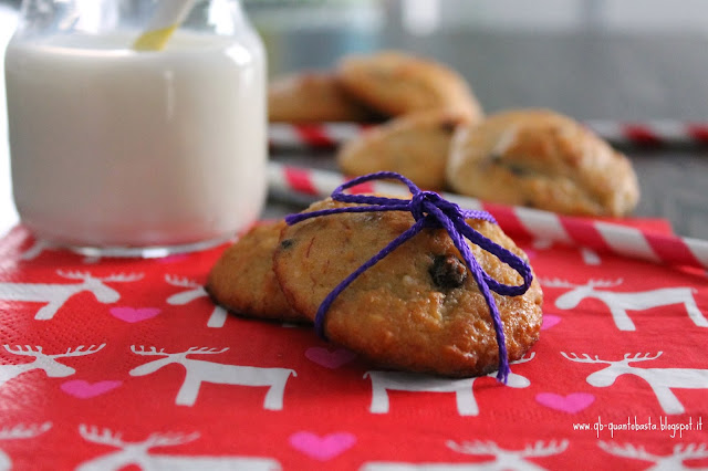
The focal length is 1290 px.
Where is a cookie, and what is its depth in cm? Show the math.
Pixel: (404, 292)
Edges: (276, 250), (537, 338)
Apparent size = √((537 − 276)² + (338 − 250)²) = 275 px
Real size ≈ 6.4 cm
Distance = focal length × real size / apparent size = 1290 × 6.4 / 275 = 30.0 cm
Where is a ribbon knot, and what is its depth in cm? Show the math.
Pixel: (429, 218)
Edges: (332, 198), (524, 291)
Apparent size = √((524 − 332)² + (291 − 198)²) = 213 px
Real size ≈ 5.1 cm
Distance = focal length × real size / apparent size = 1290 × 5.1 / 213 = 30.9 cm
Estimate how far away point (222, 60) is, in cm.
37.6
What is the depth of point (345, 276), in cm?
30.1
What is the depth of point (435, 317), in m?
0.294
